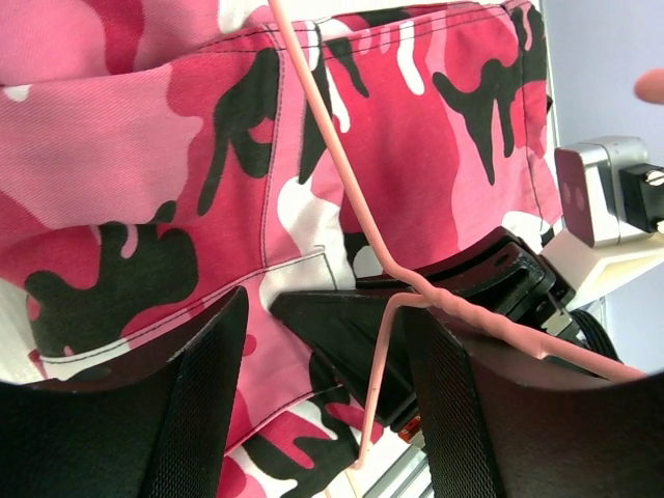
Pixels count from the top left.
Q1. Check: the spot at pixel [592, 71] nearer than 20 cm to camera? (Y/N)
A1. N

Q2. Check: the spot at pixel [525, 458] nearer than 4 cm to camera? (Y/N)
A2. N

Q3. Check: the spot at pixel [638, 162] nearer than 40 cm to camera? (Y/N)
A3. Y

